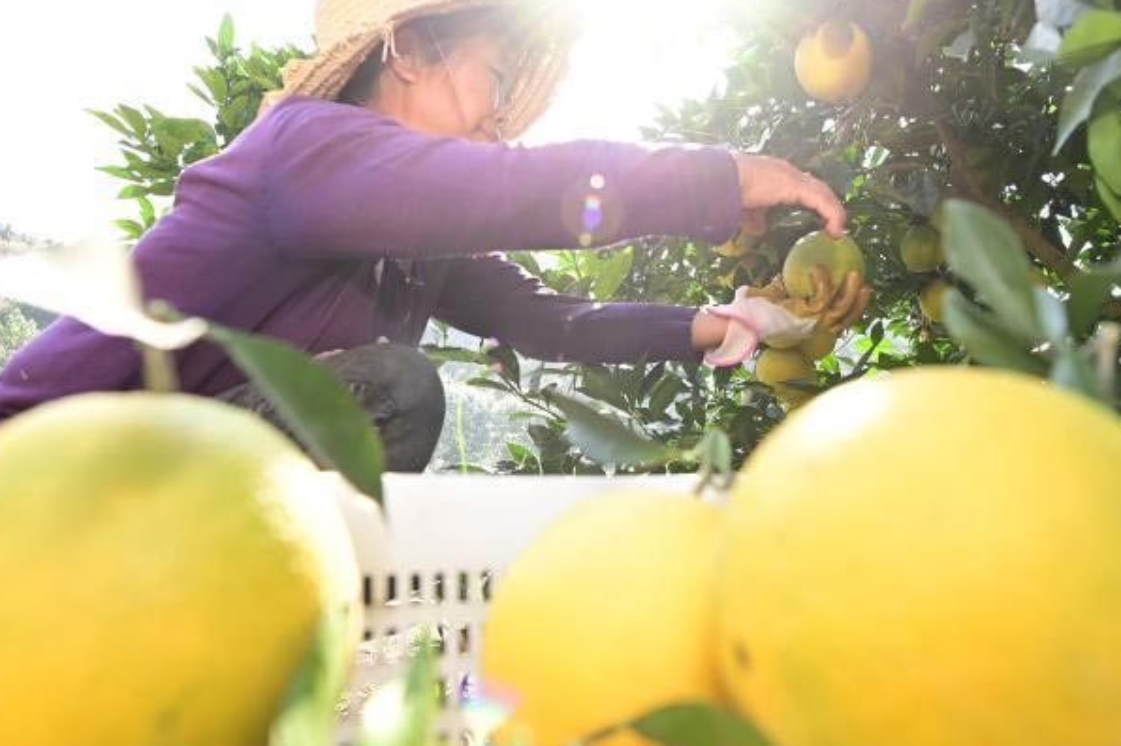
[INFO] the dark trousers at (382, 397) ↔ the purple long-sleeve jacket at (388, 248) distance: 0.16m
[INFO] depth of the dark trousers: 1.36m
